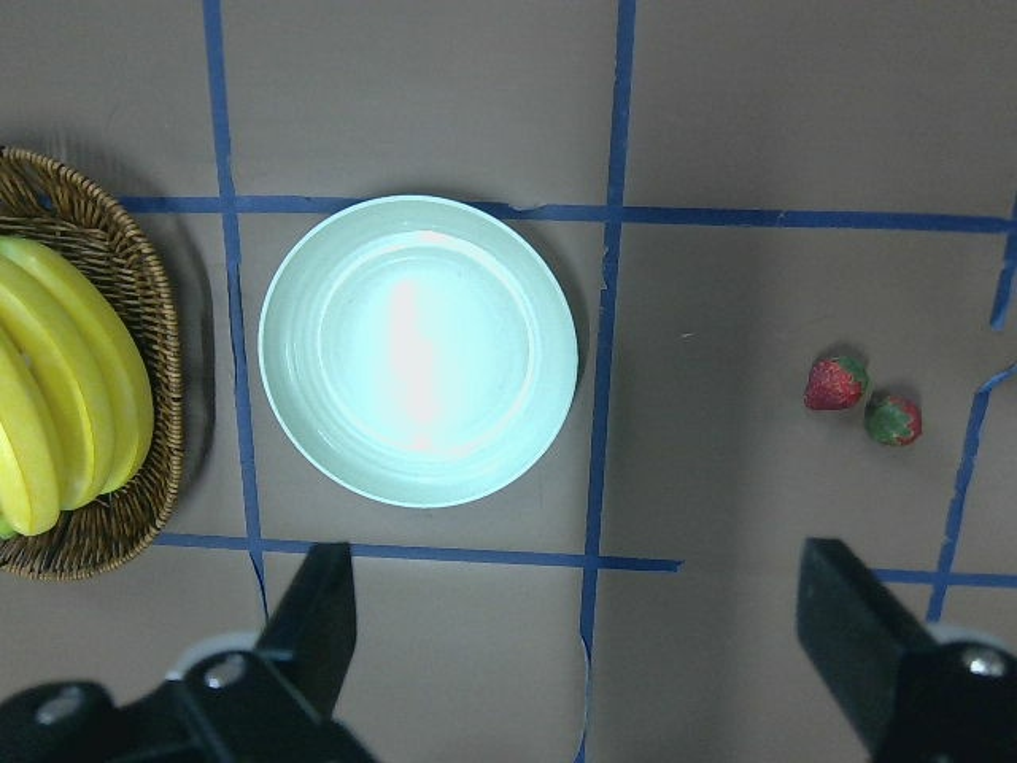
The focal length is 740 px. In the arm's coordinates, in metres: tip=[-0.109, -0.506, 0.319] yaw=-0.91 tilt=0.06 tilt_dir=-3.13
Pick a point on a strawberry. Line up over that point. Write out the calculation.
Strawberry: pixel (838, 380)
Spot straight below the gripper: (570, 316)
Offset right in the picture ≈ 0.160 m
Offset up in the picture ≈ -0.039 m
Picture right, in the arm's axes = (cos(yaw), sin(yaw)) = (cos(-0.91), sin(-0.91)) = (0.614, -0.790)
Picture up, in the arm's axes = (-sin(yaw), cos(yaw)) = (0.790, 0.614)
Move = offset right × picture right + offset up × picture up = 0.160 × (0.614, -0.790) + (-0.039) × (0.790, 0.614) = (0.067, -0.150) m
New position = tip + move = (-0.109, -0.506) + (0.067, -0.150) = (-0.042, -0.656) m
Distance to move = √(0.067² + (-0.150)²) = 0.164 m
Lined up to begin with (within 0.02 m)? 0.164 ≥ 0.02, so no
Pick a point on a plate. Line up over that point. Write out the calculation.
Plate: pixel (418, 353)
Spot straight below the gripper: (570, 316)
Offset right in the picture ≈ -0.096 m
Offset up in the picture ≈ -0.026 m
Picture right, in the arm's axes = (cos(yaw), sin(yaw)) = (cos(-0.91), sin(-0.91)) = (0.614, -0.790)
Picture up, in the arm's axes = (-sin(yaw), cos(yaw)) = (0.790, 0.614)
Move = offset right × picture right + offset up × picture up = -0.096 × (0.614, -0.790) + (-0.026) × (0.790, 0.614) = (-0.079, 0.060) m
New position = tip + move = (-0.109, -0.506) + (-0.079, 0.060) = (-0.188, -0.446) m
Distance to move = √((-0.079)² + 0.060²) = 0.099 m
Lined up to begin with (within 0.02 m)? 0.099 ≥ 0.02, so no
